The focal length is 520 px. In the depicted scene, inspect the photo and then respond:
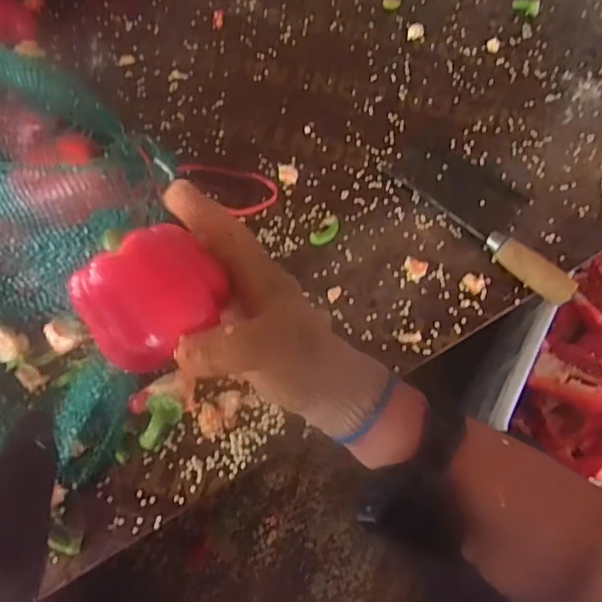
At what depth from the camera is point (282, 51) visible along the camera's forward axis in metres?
0.678

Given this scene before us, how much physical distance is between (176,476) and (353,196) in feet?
1.161

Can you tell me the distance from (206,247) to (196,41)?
490mm

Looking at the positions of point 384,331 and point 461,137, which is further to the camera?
point 461,137

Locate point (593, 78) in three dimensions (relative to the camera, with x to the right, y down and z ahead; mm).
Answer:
(370, -281, 653)

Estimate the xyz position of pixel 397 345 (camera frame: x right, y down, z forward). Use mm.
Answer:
(98, 45, 529)

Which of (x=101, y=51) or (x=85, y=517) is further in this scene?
(x=101, y=51)

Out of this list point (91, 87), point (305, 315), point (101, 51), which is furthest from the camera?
point (101, 51)

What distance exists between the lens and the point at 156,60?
670mm

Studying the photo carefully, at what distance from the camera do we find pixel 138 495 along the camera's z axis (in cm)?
46.8

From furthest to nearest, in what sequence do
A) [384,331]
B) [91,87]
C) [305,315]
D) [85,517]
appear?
[91,87]
[384,331]
[85,517]
[305,315]

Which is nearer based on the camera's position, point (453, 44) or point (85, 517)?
point (85, 517)

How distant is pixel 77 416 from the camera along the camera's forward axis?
0.462 metres

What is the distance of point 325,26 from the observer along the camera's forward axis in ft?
2.267

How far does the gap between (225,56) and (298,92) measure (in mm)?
114

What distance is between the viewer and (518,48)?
2.218ft

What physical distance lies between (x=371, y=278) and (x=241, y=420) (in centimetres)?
20.3

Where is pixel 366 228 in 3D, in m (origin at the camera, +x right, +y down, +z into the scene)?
(0.074, -0.081, 0.580)

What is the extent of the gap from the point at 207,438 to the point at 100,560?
0.437 ft

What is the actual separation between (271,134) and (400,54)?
0.212 metres

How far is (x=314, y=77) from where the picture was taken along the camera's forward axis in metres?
0.657

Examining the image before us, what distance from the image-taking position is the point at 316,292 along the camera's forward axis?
551mm

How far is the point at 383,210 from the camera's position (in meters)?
0.588
